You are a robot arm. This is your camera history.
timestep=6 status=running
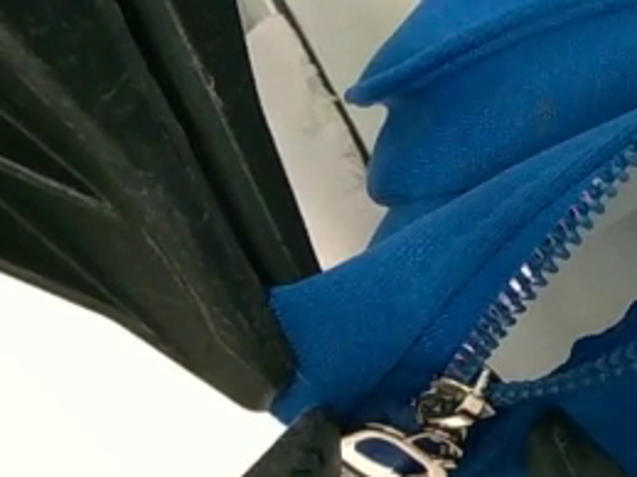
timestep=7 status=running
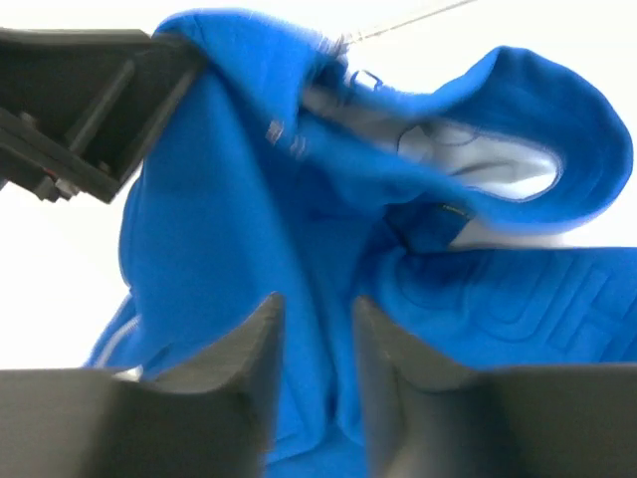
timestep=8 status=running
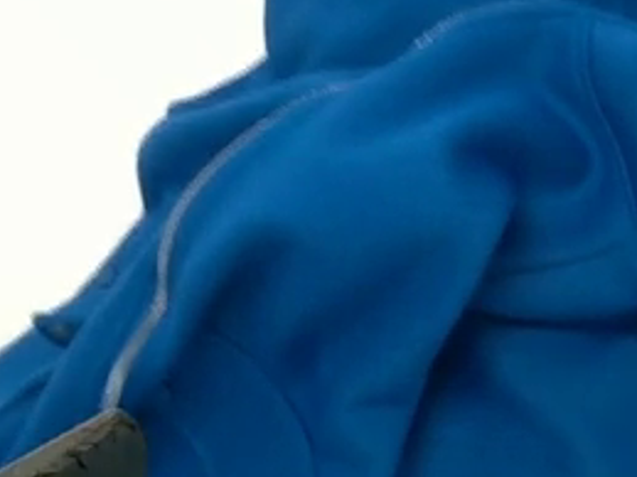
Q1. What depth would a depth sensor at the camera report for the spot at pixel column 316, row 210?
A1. 40.6 cm

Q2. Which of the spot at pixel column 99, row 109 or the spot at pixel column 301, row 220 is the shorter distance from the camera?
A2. the spot at pixel column 301, row 220

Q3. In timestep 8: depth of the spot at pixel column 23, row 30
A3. 84.5 cm

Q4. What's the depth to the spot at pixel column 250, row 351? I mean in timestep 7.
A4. 9.0 cm

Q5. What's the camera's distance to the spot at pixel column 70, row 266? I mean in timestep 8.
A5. 67.0 cm

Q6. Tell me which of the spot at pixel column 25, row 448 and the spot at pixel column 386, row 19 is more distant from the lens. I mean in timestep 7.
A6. the spot at pixel column 386, row 19

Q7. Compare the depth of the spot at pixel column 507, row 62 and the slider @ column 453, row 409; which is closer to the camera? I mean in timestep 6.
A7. the slider @ column 453, row 409

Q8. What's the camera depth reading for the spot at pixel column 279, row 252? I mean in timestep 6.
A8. 14.8 cm

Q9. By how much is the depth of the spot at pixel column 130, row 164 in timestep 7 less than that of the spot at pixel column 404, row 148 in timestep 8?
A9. 23.3 cm

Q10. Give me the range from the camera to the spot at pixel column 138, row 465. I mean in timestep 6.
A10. 33.3 cm

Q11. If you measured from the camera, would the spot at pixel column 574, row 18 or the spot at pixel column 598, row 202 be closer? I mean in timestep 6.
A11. the spot at pixel column 598, row 202

